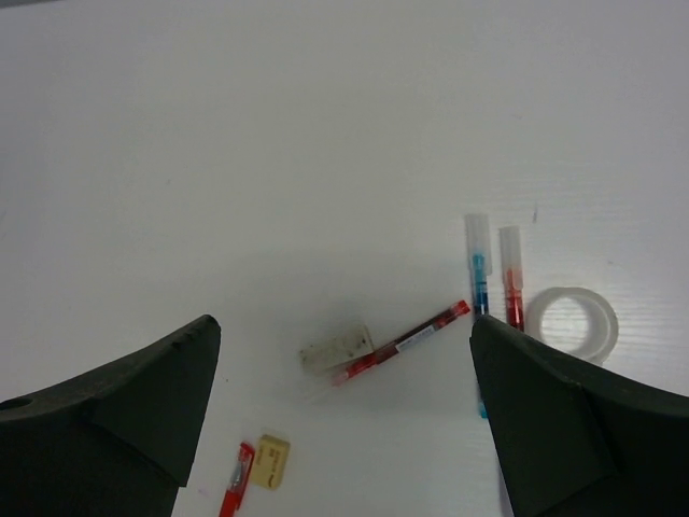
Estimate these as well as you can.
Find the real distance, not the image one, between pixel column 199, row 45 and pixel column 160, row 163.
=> 4.3 inches
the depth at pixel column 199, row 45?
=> 14.6 inches
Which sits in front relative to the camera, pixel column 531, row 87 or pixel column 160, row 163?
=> pixel column 531, row 87
